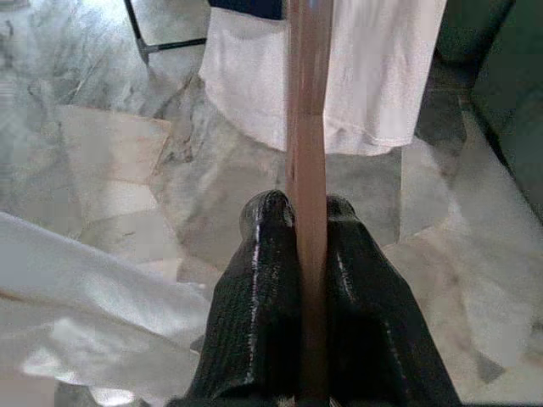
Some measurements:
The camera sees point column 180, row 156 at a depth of 85 cm.
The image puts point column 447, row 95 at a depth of 96 cm.
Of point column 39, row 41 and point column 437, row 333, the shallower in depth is point column 437, row 333.
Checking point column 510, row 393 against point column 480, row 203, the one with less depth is point column 510, row 393.
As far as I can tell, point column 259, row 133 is 82 cm from the camera.
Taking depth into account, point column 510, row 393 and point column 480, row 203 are 40 cm apart.
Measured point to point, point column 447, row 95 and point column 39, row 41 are 122 cm apart.
